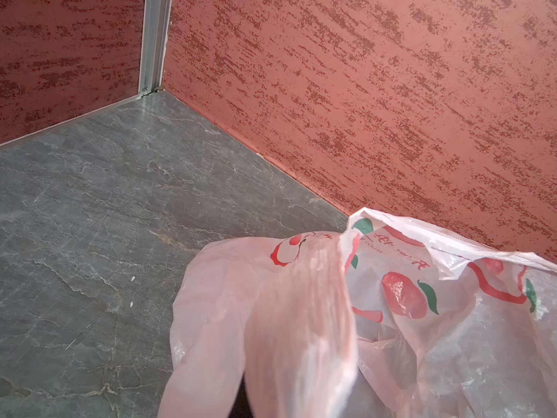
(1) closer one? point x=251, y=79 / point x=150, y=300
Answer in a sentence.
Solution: Point x=150, y=300 is nearer the lens.
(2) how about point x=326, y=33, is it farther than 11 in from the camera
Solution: Yes
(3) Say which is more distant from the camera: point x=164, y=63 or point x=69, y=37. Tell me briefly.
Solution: Point x=164, y=63, I'd say.
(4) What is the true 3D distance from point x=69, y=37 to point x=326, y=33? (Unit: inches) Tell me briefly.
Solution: Roughly 16.3 in.
